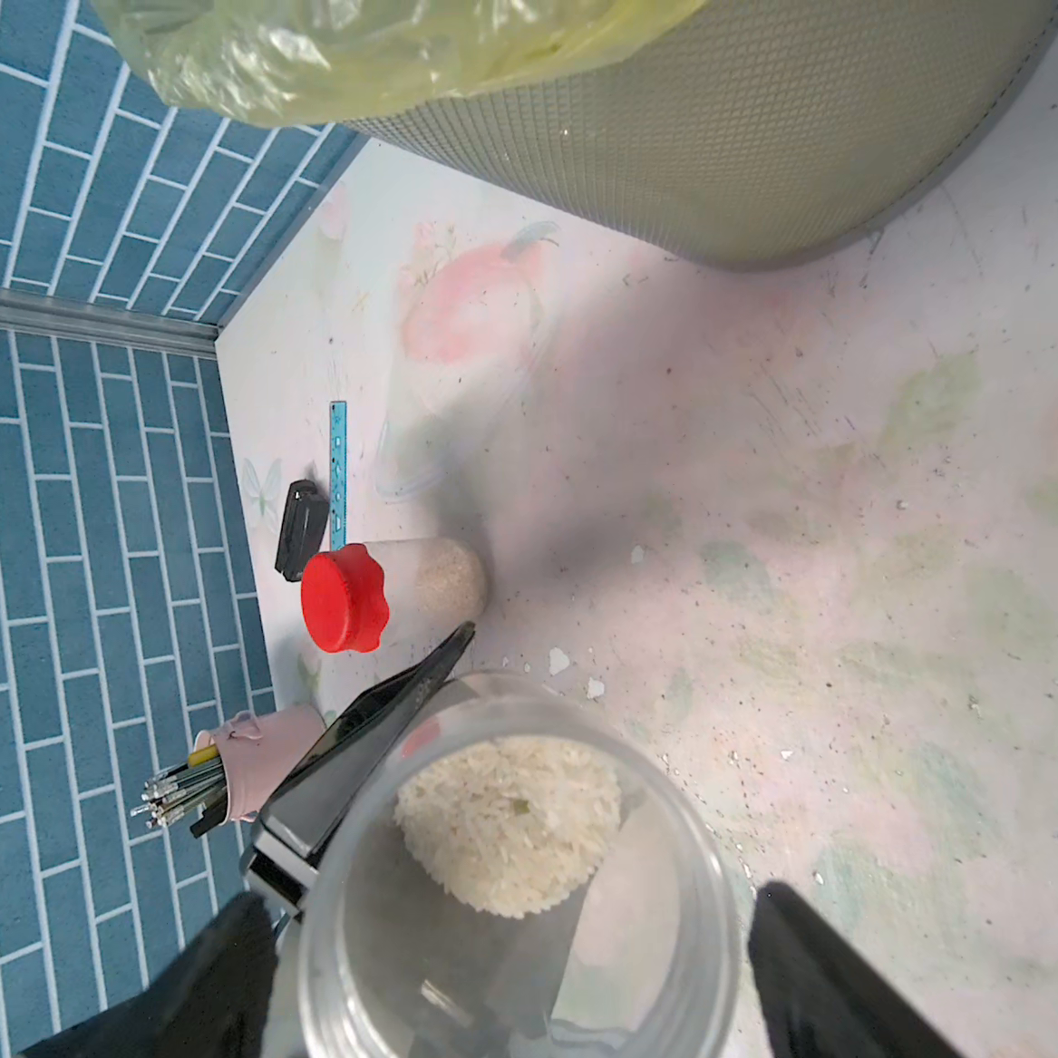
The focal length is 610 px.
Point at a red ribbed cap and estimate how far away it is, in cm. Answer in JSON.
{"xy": [345, 606], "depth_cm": 40.4}
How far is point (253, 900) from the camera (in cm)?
9.0
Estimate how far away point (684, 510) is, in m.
0.370
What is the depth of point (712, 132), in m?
0.196
